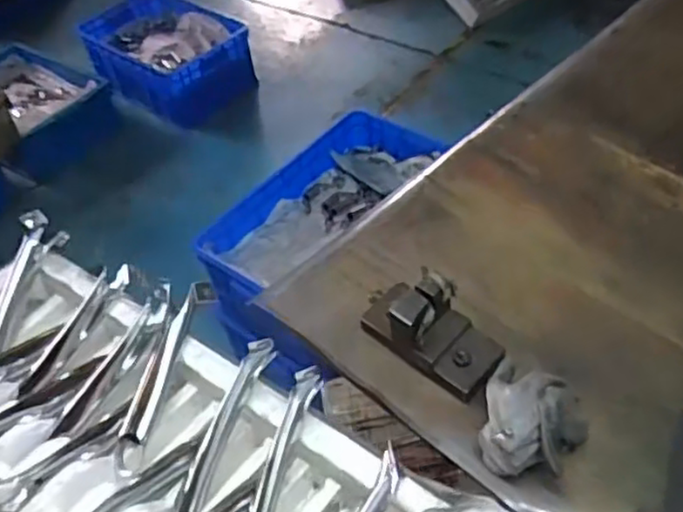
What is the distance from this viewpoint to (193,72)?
2345mm

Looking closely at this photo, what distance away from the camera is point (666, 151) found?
36.09 inches

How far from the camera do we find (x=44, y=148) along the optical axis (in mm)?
2204

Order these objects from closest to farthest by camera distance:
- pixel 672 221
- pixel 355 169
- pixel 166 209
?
pixel 672 221, pixel 355 169, pixel 166 209

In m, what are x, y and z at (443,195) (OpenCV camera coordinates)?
(0.121, -0.072, 0.820)

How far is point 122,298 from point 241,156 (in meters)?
1.648

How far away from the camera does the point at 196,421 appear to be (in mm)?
638

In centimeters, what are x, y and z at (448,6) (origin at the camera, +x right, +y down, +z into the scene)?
(41.2, -96.3, 267.3)

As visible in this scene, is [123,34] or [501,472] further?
[123,34]

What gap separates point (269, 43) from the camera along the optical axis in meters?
2.732

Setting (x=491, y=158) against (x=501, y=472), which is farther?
(x=491, y=158)

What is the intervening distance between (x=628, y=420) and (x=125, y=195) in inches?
68.47

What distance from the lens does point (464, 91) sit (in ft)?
7.573

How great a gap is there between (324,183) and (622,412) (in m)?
1.035

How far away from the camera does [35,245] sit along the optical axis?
2.445 ft

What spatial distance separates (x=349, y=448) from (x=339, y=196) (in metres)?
0.993

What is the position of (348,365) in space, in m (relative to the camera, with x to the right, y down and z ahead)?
(0.007, 0.108, 0.688)

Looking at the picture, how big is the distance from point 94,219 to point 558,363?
1726 millimetres

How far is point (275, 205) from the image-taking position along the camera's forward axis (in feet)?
4.928

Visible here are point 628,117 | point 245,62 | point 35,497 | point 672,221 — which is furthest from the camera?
point 245,62

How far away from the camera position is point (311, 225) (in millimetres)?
1476

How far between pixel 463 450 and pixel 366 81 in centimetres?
200.4

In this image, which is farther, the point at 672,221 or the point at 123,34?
the point at 123,34
